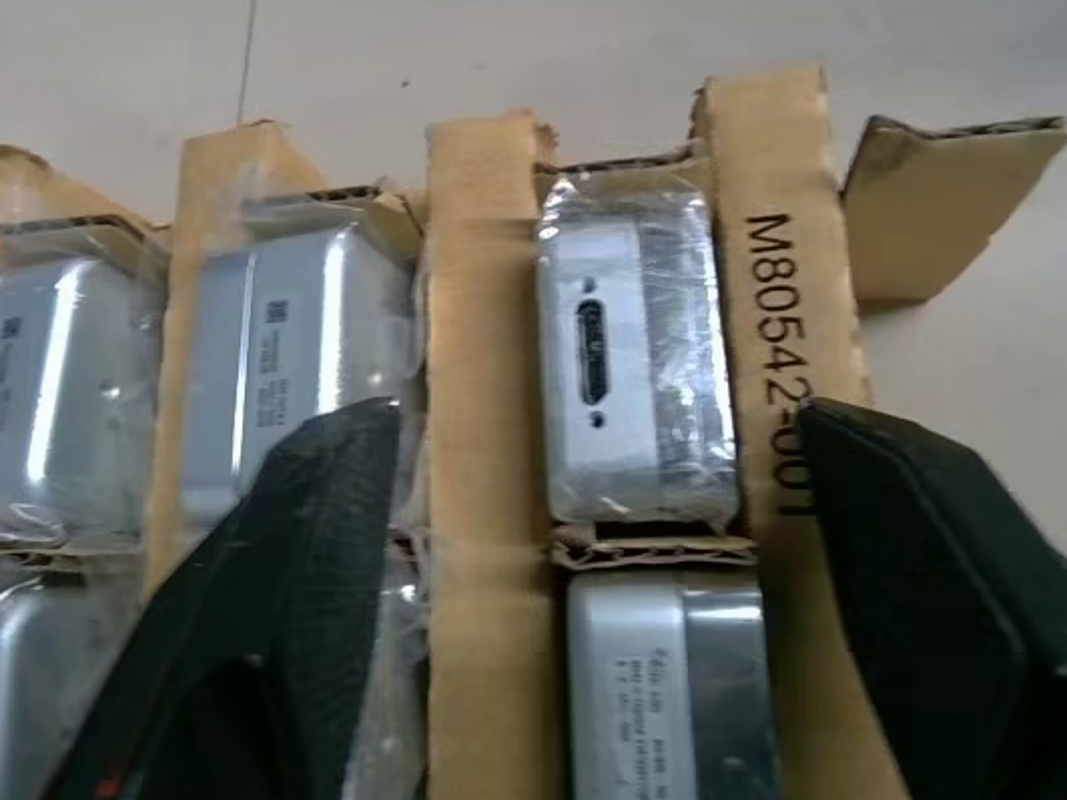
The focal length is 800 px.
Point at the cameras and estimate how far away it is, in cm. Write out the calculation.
Position in the image: (628, 345)
Opposite edges: (539, 356), (722, 344)
Apparent size = sqrt((722 - 539)^2 + (356 - 344)^2) = 183 px
True size ≈ 2.3 cm
Distance = focal length * true size / apparent size = 800 * 2.3 / 183 = 10.1 cm
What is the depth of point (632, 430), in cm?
9.7
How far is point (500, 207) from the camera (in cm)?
11.6
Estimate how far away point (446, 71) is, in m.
0.17
